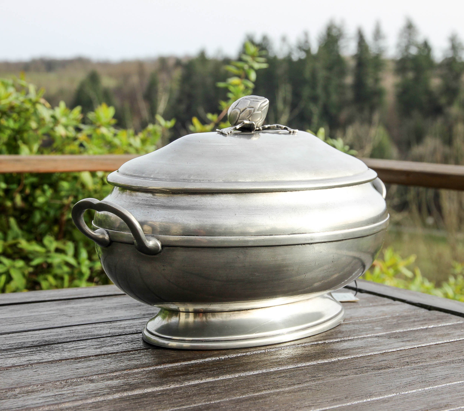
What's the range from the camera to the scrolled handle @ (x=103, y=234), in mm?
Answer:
726 mm.
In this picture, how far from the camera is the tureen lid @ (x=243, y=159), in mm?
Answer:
718 mm.
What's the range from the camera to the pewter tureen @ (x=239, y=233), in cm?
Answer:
68.7 cm.
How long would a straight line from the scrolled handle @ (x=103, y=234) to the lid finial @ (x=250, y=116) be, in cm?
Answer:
19.4 cm.
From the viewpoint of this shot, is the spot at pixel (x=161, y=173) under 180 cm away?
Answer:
Yes.
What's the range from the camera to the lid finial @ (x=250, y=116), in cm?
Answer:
77.6 cm.
